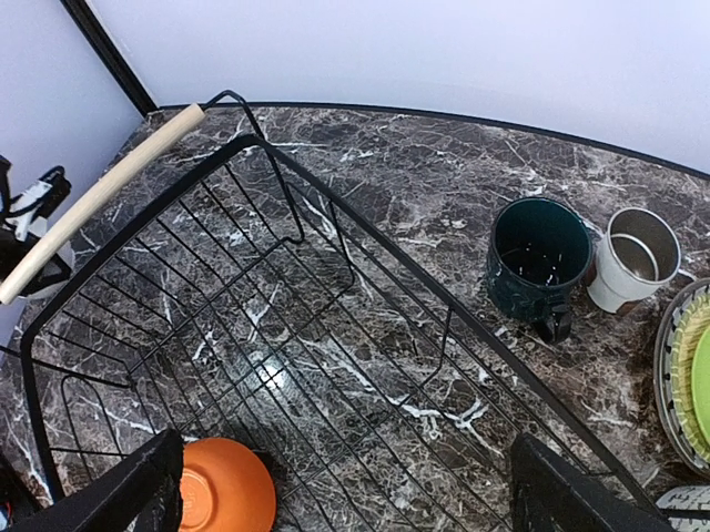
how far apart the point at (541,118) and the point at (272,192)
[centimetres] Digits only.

38.2

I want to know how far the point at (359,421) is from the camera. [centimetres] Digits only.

32.5

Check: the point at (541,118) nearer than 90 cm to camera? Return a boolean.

true

